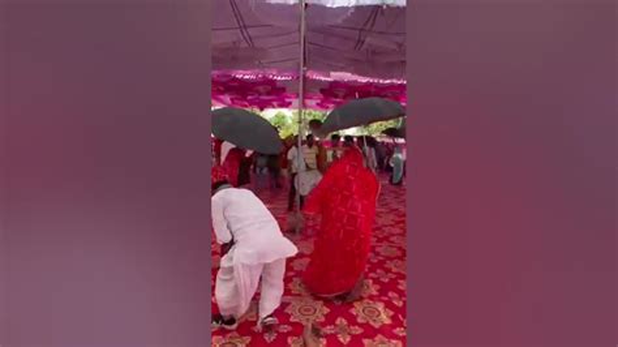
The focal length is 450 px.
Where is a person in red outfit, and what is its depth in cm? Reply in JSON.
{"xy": [342, 227], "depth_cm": 494.5}
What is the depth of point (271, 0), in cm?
561.5
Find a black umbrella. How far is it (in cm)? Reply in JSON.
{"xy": [361, 114], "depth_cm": 454.4}
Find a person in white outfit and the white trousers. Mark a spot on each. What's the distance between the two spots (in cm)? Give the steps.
Person in white outfit: at (247, 255), depth: about 415.0 cm
White trousers: at (247, 287), depth: about 429.7 cm
Gap in the image plane: about 34.0 cm
Depth gap = 429.7 - 415.0 = 14.7 cm
Straight-line distance = sqrt(gap in the image plane^2 + depth gap^2) = sqrt(34.0^2 + 14.7^2) = 37.0 cm
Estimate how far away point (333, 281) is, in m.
5.086
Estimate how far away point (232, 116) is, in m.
3.950
